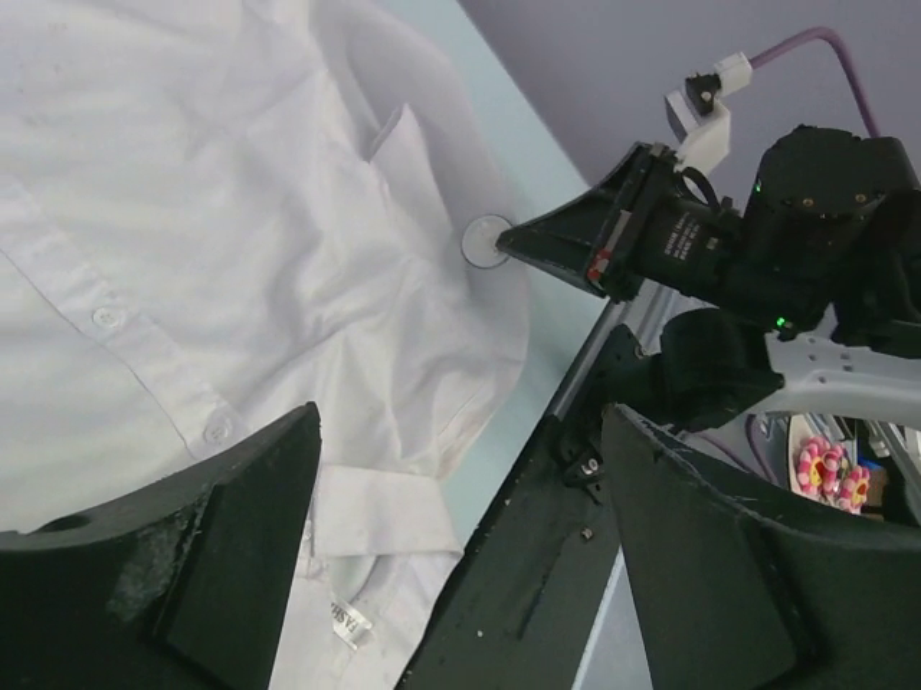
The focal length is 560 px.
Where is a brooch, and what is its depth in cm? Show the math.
Position in the image: (482, 240)
Edge pixels: (482, 267), (488, 214)
Size in pixels = √((488 - 482)² + (267 - 214)²) = 53 px
True size ≈ 4.1 cm
Depth = focal length · true size / size in pixels = 560 · 4.1 / 53 = 43.3 cm
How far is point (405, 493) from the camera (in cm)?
33.6
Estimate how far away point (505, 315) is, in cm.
44.6
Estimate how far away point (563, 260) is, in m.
0.39
